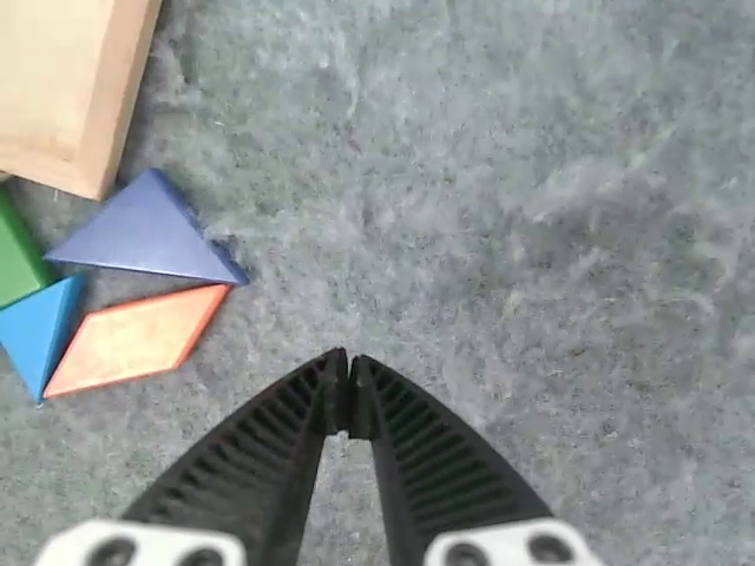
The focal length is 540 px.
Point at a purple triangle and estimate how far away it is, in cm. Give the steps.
Pixel: (148, 236)
Edges: (146, 271), (159, 171)
Size in pixels = sqrt((159 - 146)**2 + (271 - 171)**2) = 101 px
True size ~ 3.4 cm
Distance from the camera = focal length * true size / size in pixels = 540 * 3.4 / 101 = 18.2 cm
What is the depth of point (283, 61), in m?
0.180
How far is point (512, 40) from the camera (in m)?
0.182
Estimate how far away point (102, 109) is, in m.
0.177
